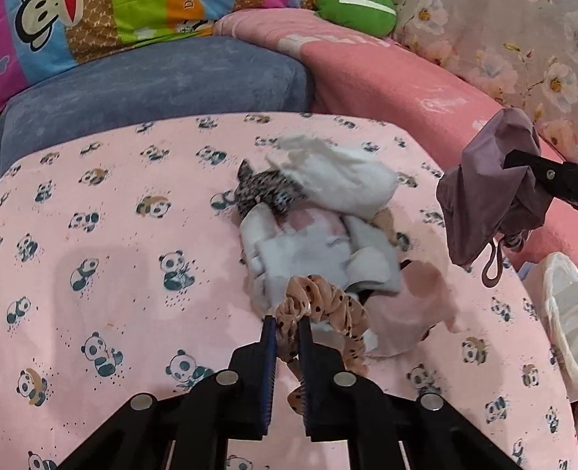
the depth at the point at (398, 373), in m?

0.186 metres

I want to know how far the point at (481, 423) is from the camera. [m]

0.161 metres

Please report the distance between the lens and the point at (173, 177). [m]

0.270 metres

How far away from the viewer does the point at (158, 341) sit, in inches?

6.7 inches

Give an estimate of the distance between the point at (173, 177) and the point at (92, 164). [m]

0.119 metres

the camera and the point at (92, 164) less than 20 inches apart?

Yes

